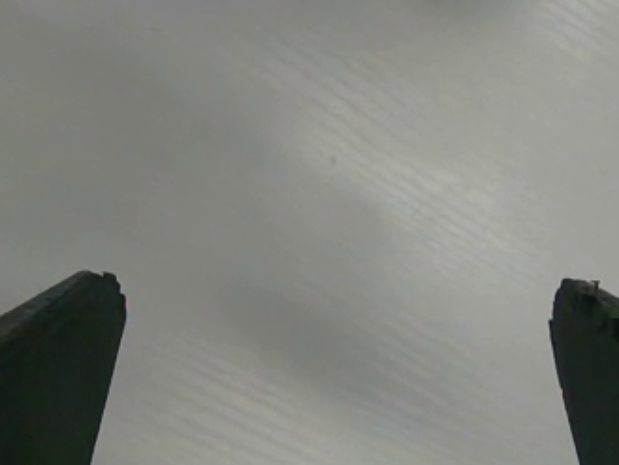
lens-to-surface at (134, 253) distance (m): 0.247
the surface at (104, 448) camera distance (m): 0.254
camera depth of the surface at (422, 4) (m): 0.242
